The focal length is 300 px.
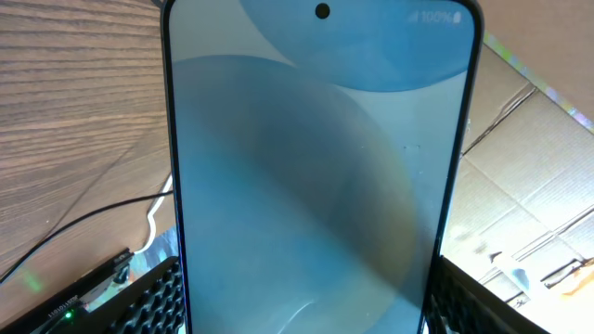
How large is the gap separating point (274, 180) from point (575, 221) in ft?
3.19

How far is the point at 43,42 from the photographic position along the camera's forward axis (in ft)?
0.60

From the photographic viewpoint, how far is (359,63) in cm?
6.7

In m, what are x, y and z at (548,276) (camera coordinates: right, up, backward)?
(0.664, -0.291, -0.792)

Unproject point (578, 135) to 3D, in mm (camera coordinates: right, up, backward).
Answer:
(651, 73, -692)

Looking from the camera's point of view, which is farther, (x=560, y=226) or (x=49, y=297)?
(x=560, y=226)

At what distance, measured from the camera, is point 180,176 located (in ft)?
0.26

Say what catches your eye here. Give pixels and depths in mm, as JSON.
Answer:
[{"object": "phone", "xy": [316, 186], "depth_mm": 78}]

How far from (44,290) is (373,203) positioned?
0.53m

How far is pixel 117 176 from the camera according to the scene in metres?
0.37

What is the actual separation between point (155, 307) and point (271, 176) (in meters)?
0.04

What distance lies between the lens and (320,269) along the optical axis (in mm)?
85

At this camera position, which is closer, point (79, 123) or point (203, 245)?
point (203, 245)

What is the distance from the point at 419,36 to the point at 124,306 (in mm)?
86

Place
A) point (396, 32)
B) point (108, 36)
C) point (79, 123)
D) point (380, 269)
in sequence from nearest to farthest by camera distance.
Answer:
point (396, 32)
point (380, 269)
point (108, 36)
point (79, 123)

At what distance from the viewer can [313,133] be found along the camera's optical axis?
7.3 centimetres

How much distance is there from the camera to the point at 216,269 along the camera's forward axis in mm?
86

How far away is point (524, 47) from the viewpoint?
567 millimetres
